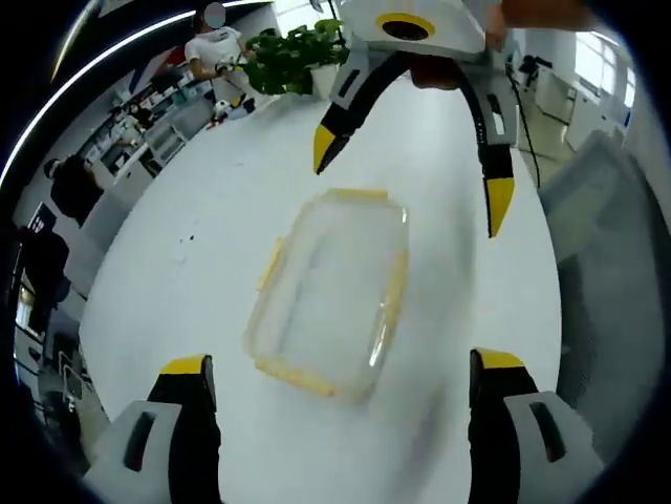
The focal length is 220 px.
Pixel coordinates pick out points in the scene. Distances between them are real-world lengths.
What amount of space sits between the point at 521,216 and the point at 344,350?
30.1cm

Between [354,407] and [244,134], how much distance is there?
2.335 ft

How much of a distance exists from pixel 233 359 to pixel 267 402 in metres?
0.069

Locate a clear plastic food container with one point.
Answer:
(331,293)

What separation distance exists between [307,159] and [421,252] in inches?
11.10

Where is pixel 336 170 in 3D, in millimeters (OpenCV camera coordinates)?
(-8, -140, 359)

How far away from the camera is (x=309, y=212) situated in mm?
319

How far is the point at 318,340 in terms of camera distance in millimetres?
221

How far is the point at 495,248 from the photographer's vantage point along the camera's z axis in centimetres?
22.9

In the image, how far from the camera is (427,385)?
174 mm

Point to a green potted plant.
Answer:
(295, 58)

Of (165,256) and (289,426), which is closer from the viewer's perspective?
(289,426)

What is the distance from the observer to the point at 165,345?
9.82 inches

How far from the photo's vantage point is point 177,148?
6.286ft

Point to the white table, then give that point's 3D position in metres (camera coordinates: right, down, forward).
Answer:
(232,210), at (-0.200, -0.079, 0.369)

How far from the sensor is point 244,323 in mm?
248

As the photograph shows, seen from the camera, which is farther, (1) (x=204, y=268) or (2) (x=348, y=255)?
(1) (x=204, y=268)

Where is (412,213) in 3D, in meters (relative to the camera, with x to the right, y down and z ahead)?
(0.095, -0.052, 0.280)

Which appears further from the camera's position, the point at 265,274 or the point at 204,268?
the point at 204,268

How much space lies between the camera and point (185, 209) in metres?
0.426
